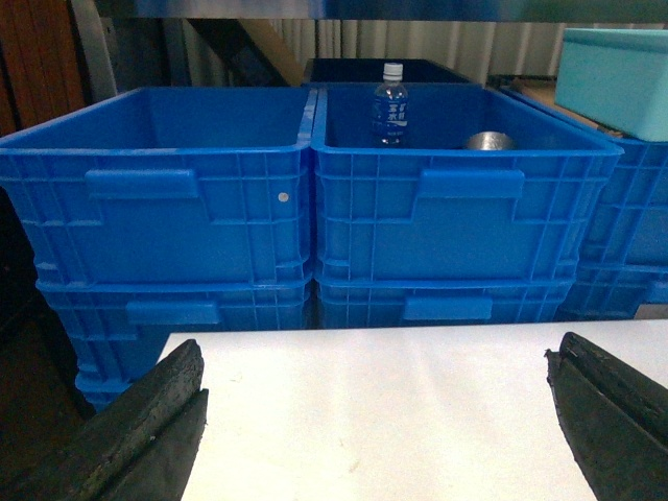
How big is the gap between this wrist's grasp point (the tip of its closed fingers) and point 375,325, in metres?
0.424

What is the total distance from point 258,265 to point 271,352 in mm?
96

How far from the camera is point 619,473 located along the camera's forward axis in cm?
7.7

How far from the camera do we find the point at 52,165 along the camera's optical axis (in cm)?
39.6

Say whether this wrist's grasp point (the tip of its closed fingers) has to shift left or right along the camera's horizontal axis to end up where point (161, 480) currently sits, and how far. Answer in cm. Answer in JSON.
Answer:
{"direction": "left", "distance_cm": 4.6}

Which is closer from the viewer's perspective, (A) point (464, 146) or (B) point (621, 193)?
(B) point (621, 193)

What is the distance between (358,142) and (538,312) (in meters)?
0.459

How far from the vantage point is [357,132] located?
2.599 ft

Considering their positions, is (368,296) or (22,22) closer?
(368,296)

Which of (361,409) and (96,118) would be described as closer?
(361,409)

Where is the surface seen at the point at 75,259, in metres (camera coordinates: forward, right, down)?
(0.452, -0.288, -0.002)

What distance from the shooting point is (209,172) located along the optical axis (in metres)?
0.403

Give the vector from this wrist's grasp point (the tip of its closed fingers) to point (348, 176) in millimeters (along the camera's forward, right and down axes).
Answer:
(316, -5, -105)

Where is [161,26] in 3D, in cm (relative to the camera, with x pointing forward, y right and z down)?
(93.2, -40.5, -52.1)

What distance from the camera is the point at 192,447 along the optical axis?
100 millimetres

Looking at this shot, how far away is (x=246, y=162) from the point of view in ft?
1.310

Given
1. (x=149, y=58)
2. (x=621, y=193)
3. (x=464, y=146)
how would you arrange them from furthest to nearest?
(x=149, y=58) > (x=464, y=146) > (x=621, y=193)

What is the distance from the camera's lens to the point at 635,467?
0.073m

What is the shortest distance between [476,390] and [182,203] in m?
0.346

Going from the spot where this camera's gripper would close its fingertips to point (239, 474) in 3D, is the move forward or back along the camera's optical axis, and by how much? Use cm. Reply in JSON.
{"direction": "forward", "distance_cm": 24.0}

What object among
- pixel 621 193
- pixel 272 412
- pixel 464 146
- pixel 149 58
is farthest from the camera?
pixel 149 58

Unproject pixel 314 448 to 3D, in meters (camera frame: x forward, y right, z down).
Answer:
(0.361, -0.025, 0.161)

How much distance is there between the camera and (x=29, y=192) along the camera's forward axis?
16.09 inches

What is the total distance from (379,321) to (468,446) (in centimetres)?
18.7

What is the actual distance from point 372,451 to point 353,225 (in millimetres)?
220

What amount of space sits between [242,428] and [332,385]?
0.094 m

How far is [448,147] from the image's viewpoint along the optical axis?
0.825 metres
